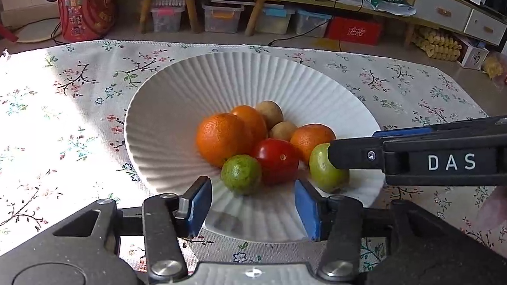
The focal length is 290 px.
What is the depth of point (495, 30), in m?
1.300
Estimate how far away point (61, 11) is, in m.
0.901
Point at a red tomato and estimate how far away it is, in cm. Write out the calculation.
Location: (276, 166)
Opposite edges: (271, 138), (285, 182)
Apparent size = √((285 - 271)² + (182 - 138)²) = 46 px
True size ≈ 3.4 cm
Distance = focal length × true size / apparent size = 290 × 3.4 / 46 = 21.4 cm
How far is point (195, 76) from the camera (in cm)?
26.5
